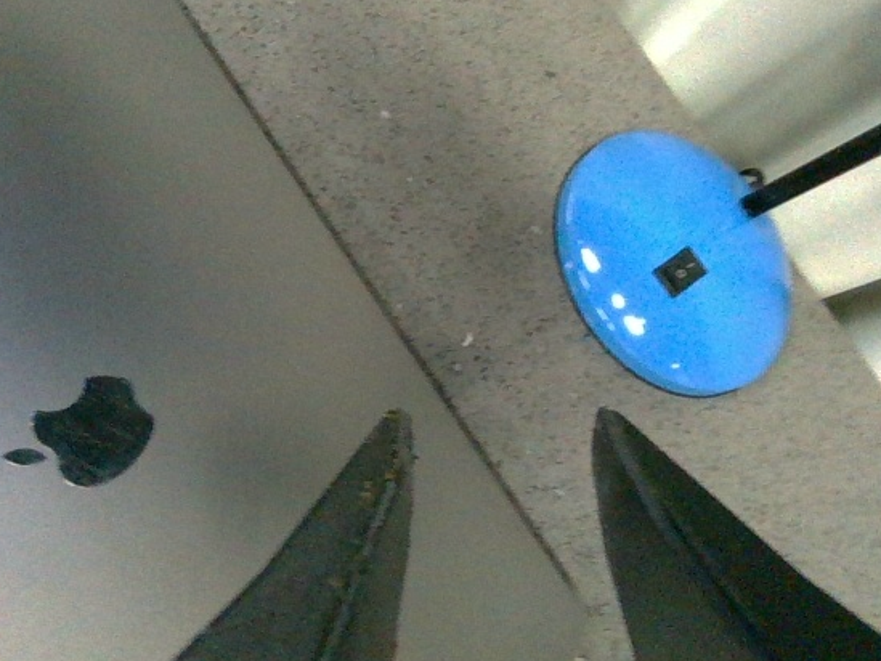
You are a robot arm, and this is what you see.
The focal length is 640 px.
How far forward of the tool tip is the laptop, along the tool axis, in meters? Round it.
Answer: 0.12
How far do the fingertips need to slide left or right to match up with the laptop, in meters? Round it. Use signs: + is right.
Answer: -0.11
